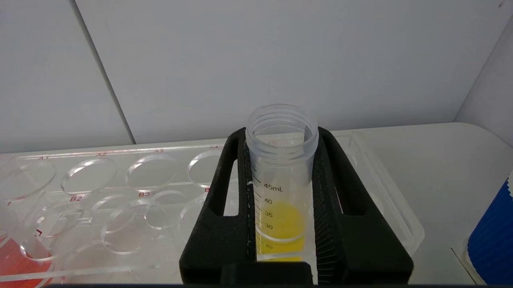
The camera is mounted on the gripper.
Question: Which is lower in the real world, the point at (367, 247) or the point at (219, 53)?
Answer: point at (219, 53)

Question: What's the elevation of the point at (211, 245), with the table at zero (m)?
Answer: 0.110

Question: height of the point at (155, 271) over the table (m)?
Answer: 0.000

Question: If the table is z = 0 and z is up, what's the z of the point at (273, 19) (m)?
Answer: 0.113

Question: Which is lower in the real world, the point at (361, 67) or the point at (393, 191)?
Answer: point at (393, 191)

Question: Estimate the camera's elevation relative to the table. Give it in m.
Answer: 0.177

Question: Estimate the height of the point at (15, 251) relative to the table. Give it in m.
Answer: 0.042

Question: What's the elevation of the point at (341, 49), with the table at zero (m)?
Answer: 0.084

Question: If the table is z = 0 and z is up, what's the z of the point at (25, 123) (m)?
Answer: 0.018

